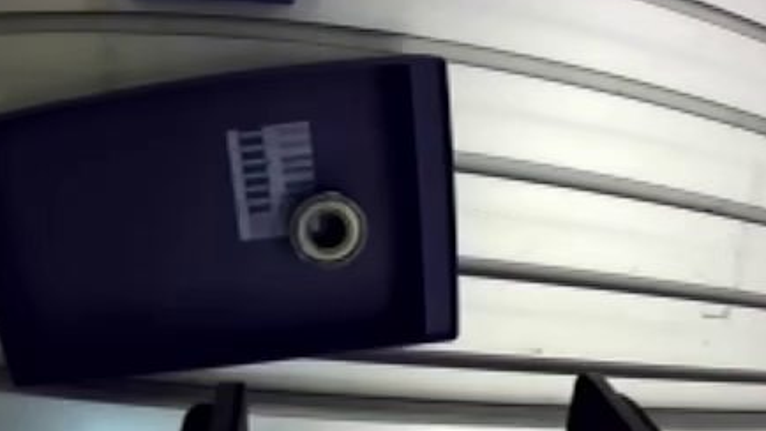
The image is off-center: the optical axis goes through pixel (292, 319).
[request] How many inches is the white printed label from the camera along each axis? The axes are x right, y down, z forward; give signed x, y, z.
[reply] (-0.4, -2.9, 11.4)
